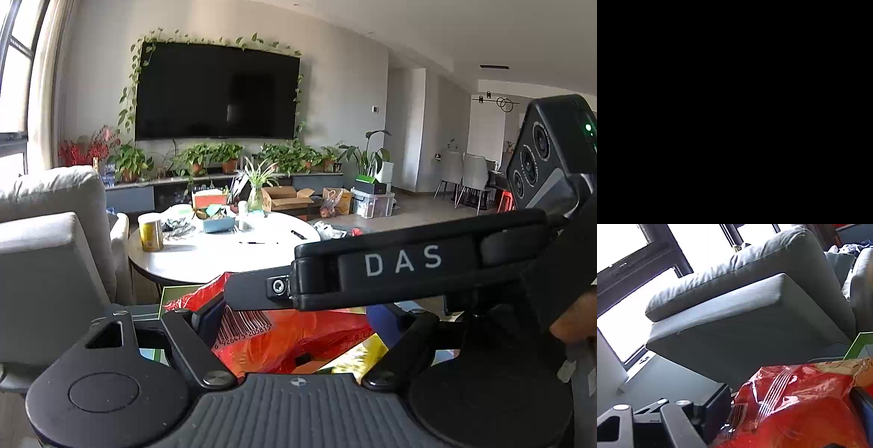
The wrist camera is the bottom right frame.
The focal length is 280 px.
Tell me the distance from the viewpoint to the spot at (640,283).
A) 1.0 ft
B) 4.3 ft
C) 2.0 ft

B)

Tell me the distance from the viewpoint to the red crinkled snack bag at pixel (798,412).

0.4 ft

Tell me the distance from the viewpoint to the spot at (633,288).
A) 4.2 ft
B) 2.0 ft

A)

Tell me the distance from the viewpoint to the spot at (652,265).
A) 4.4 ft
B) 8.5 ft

A)

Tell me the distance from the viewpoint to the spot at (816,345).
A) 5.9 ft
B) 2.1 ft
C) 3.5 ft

B)

